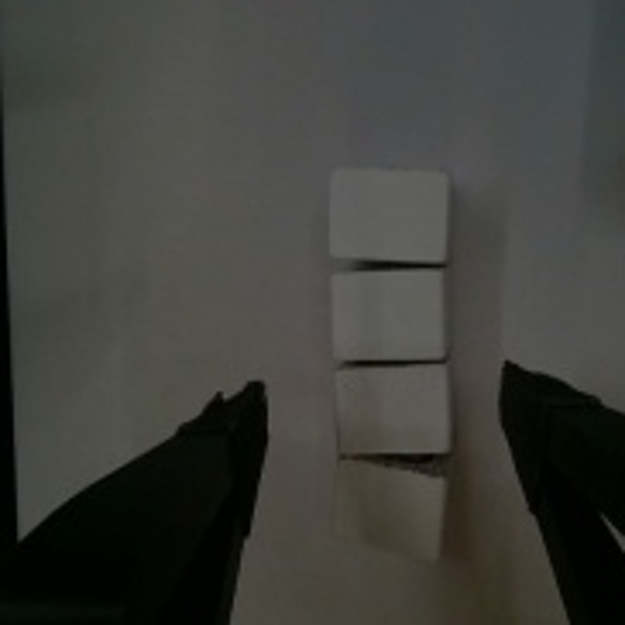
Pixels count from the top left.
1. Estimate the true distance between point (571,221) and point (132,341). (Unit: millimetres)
172 mm
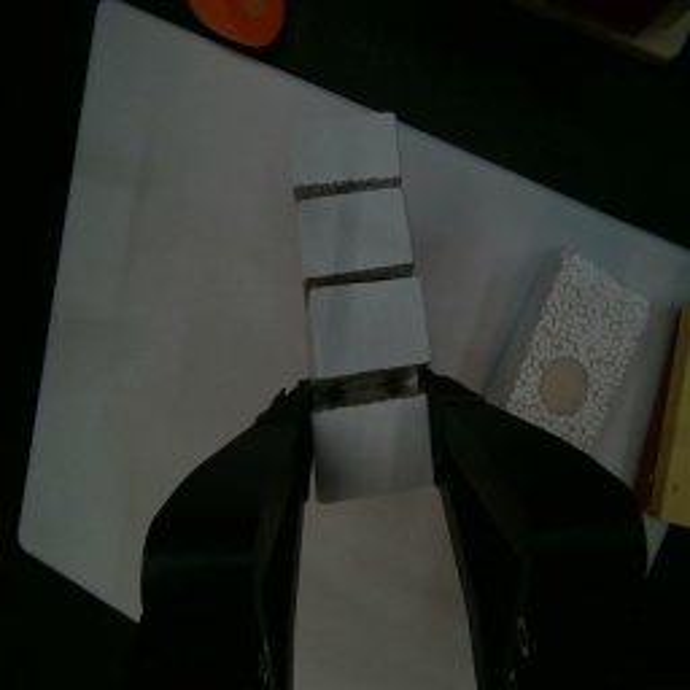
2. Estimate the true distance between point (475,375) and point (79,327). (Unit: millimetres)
209 mm
